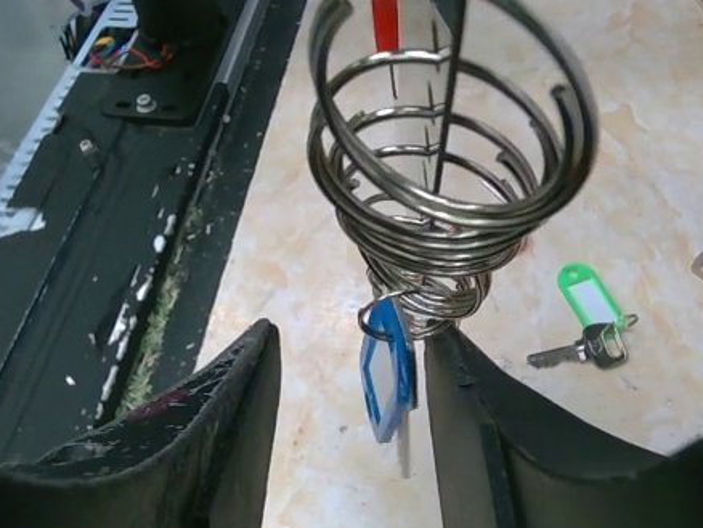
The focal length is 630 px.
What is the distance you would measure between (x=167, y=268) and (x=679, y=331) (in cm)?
30.0

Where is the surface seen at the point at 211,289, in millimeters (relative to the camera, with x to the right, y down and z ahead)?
(-85, 15, 384)

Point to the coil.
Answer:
(446, 166)

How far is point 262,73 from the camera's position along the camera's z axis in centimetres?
48.3

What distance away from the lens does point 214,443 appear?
82 mm

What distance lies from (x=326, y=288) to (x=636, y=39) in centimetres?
31.3

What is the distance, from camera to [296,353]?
344mm

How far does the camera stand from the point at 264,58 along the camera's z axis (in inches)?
19.34

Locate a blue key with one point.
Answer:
(386, 374)

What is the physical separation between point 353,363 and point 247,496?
0.238 metres

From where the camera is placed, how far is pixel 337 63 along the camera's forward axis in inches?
18.62

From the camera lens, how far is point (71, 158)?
0.428 m

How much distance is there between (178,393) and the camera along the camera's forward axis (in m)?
0.099

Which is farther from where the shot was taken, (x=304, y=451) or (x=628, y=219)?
(x=628, y=219)

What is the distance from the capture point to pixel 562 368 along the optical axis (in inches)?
12.92

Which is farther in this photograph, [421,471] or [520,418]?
[421,471]

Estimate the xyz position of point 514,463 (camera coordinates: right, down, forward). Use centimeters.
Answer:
(1.8, 2.2, 7.0)

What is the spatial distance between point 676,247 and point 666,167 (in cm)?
6.4
